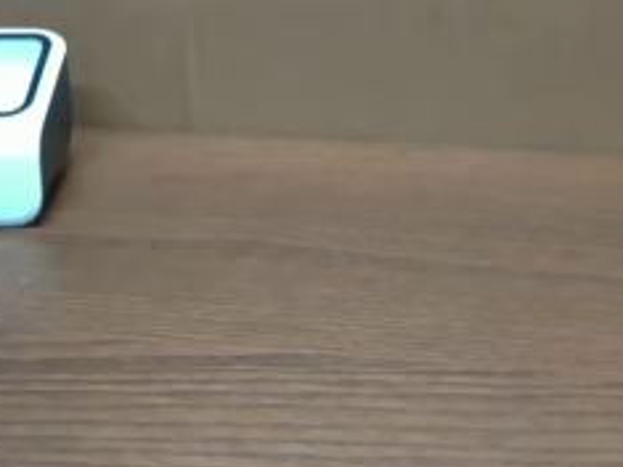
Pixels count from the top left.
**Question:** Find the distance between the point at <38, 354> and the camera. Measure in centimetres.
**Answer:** 41.1 centimetres

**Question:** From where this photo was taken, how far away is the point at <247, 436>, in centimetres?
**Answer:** 36.2 centimetres

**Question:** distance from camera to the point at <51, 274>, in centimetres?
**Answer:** 47.1 centimetres

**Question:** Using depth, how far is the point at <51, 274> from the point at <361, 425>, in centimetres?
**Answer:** 20.1 centimetres

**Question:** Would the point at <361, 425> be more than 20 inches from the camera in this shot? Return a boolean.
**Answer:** false

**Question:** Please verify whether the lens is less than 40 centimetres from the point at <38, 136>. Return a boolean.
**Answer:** false

